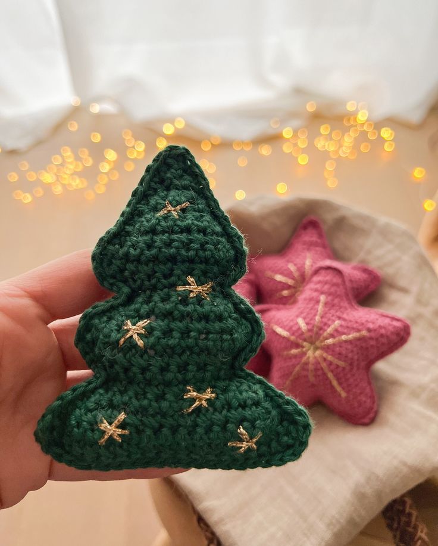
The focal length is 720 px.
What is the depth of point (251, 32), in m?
0.455
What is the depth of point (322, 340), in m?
0.353
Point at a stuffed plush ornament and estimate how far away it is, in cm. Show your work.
Pixel: (171, 344)
Opposite edges: (171, 146), (173, 465)
Size in pixels = sqrt((173 - 171)^2 + (465 - 146)^2) = 319 px
True size: about 11.8 cm
Depth = focal length * true size / size in pixels = 720 * 11.8 / 319 = 26.6 cm
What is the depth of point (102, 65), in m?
0.455
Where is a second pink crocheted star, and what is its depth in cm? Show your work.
Pixel: (329, 346)
Opposite edges: (306, 281), (362, 423)
Size in pixels = sqrt((362 - 306)^2 + (423 - 281)^2) = 153 px
True size: about 7.4 cm
Depth = focal length * true size / size in pixels = 720 * 7.4 / 153 = 34.8 cm
